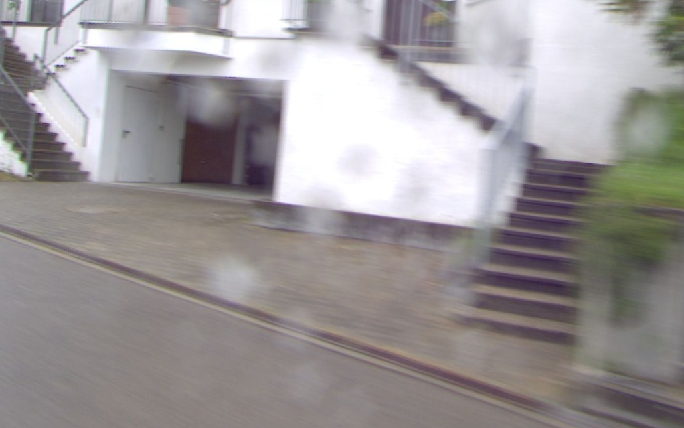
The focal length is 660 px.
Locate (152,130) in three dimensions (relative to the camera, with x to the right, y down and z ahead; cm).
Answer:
(-421, -184, 1569)

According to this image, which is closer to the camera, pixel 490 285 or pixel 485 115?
pixel 490 285

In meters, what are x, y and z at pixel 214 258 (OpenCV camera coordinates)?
(-1.32, 0.45, 7.34)

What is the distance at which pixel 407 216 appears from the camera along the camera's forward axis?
8.84m

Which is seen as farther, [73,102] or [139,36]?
[73,102]

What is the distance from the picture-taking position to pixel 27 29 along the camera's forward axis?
17442 millimetres

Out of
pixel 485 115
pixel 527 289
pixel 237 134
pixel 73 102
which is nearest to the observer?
pixel 527 289

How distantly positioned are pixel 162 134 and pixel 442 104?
9242mm

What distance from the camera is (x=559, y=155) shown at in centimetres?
896

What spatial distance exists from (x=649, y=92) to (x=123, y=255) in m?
6.78

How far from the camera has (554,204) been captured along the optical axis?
6.95m

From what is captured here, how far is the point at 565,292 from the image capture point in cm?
580

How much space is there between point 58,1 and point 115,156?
471cm

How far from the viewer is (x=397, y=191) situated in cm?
891

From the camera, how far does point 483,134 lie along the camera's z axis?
834 centimetres

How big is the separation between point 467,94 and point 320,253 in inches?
134

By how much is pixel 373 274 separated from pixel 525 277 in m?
1.65

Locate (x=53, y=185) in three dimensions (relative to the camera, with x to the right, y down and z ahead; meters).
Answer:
(-5.47, -0.55, 13.65)

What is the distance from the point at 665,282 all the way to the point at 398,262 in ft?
13.3

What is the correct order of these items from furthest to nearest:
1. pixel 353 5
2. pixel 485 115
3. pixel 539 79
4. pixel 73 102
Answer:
pixel 73 102 > pixel 353 5 > pixel 539 79 > pixel 485 115

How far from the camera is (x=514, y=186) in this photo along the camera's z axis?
26.8 feet

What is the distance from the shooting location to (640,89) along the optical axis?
845 cm

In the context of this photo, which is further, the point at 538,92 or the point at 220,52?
the point at 220,52
